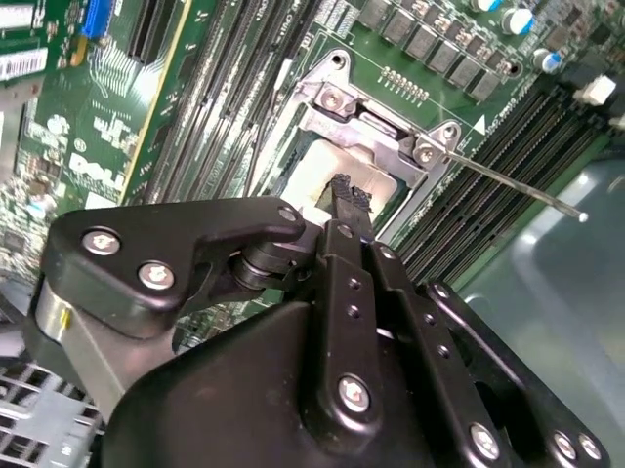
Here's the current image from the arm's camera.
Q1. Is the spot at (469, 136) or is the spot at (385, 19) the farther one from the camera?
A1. It would be the spot at (469, 136).

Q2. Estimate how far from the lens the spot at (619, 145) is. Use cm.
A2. About 16.1cm.

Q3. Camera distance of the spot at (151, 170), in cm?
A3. Looks like 16.9cm.

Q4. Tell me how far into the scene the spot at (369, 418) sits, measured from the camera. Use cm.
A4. Its depth is about 6.0cm.

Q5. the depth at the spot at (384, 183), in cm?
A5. Its depth is about 17.0cm.

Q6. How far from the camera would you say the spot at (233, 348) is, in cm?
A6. Estimated at 6.8cm.

